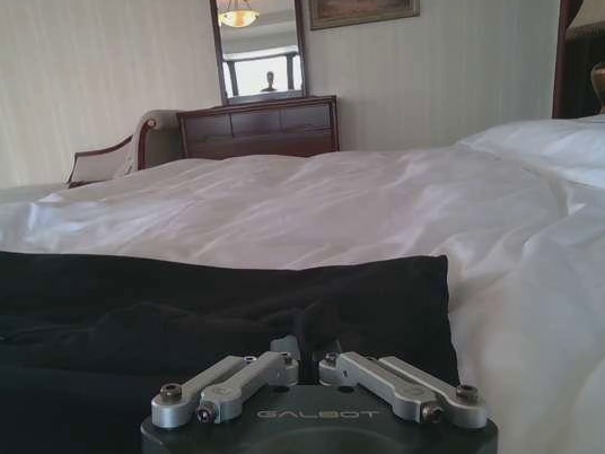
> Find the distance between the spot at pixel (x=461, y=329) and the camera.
Roughly 0.31 metres.
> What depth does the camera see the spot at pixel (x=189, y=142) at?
Roughly 3.26 metres.
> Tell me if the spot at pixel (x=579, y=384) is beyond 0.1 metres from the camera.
Yes.
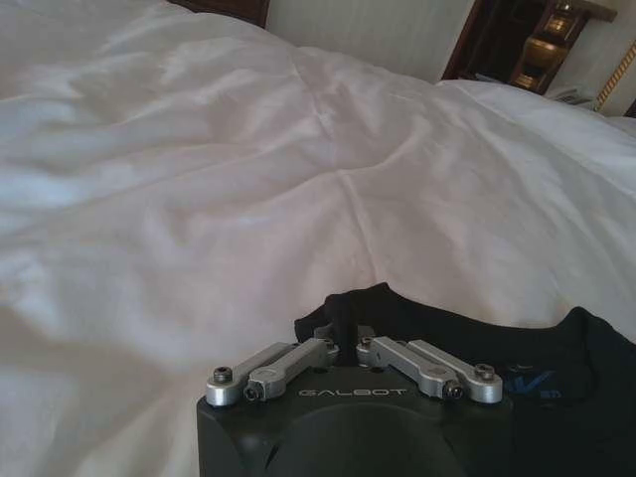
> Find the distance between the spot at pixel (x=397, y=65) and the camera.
Roughly 3.19 metres.
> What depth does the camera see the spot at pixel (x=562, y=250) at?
Roughly 0.41 metres.
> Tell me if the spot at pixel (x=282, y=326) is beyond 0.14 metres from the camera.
Yes.
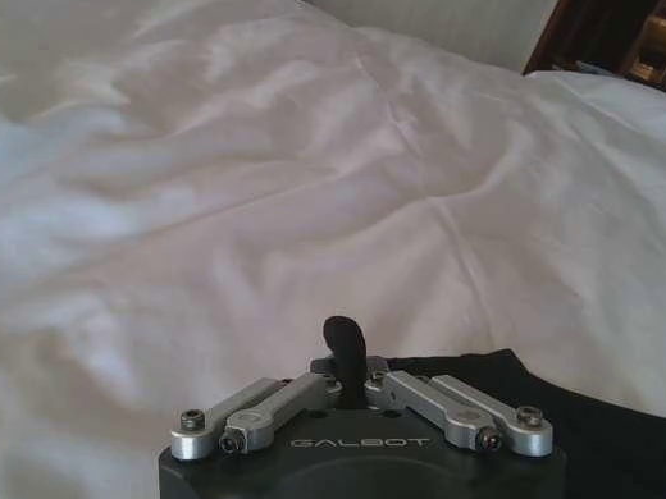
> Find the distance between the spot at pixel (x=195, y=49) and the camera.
Roughly 0.60 metres.
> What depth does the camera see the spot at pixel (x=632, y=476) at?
Roughly 0.23 metres.
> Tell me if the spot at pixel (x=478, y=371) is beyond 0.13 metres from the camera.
Yes.
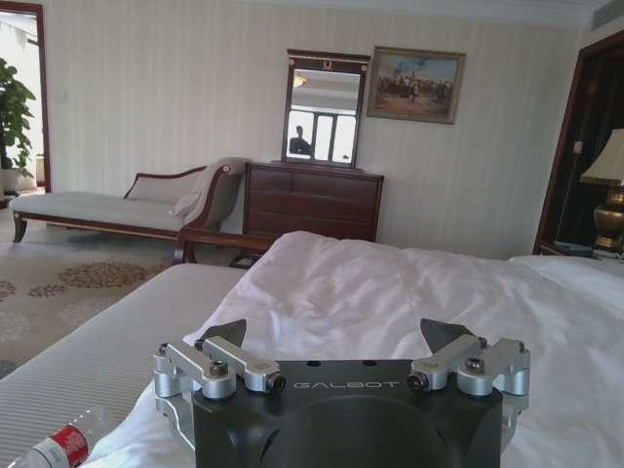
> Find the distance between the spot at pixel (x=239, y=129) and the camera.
Roughly 3.64 metres.
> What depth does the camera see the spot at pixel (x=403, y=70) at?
Roughly 3.43 metres.
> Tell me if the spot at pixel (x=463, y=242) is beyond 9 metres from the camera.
No.
